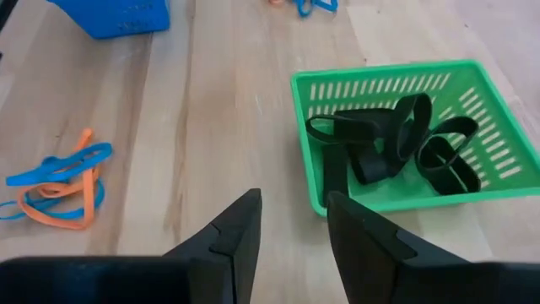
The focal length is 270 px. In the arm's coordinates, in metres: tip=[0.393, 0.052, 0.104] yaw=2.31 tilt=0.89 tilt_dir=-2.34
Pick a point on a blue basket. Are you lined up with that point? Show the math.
Blue basket: pixel (110, 18)
Spot straight below the gripper: (297, 251)
Error right in the picture ≈ -0.188 m
Error up in the picture ≈ 0.230 m
Picture right, in the arm's axes = (cos(yaw), sin(yaw)) = (cos(2.31), sin(2.31)) = (-0.674, 0.739)
Picture up, in the arm's axes = (-sin(yaw), cos(yaw)) = (-0.739, -0.674)
Move = error right × picture right + error up × picture up = -0.188 × (-0.674, 0.739) + 0.230 × (-0.739, -0.674) = (-0.043, -0.294) m
New position = tip + move = (0.393, 0.052) + (-0.043, -0.294) = (0.350, -0.242) m
Distance to move = √((-0.043)² + (-0.294)²) = 0.297 m
Lined up (within 0.02 m)? 0.297 ≥ 0.02, so no
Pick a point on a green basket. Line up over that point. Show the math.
Green basket: pixel (329, 91)
Spot straight below the gripper: (297, 251)
Error right in the picture ≈ 0.031 m
Error up in the picture ≈ 0.118 m
Picture right, in the arm's axes = (cos(yaw), sin(yaw)) = (cos(2.31), sin(2.31)) = (-0.674, 0.739)
Picture up, in the arm's axes = (-sin(yaw), cos(yaw)) = (-0.739, -0.674)
Move = error right × picture right + error up × picture up = 0.031 × (-0.674, 0.739) + 0.118 × (-0.739, -0.674) = (-0.108, -0.057) m
New position = tip + move = (0.393, 0.052) + (-0.108, -0.057) = (0.285, -0.005) m
Distance to move = √((-0.108)² + (-0.057)²) = 0.122 m
Already lined up (within 0.02 m)? 0.122 ≥ 0.02, so no
